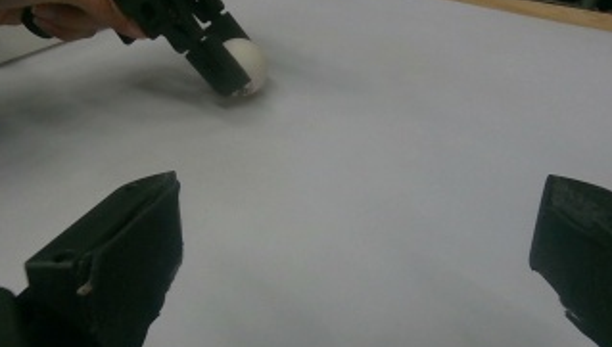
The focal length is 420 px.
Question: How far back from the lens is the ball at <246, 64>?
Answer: around 29.0 centimeters

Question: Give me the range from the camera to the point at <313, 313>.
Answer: around 17.8 centimeters

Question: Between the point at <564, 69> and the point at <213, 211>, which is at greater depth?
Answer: the point at <564, 69>

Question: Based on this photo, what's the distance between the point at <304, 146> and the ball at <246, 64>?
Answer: around 7.6 centimeters

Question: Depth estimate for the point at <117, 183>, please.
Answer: around 25.3 centimeters

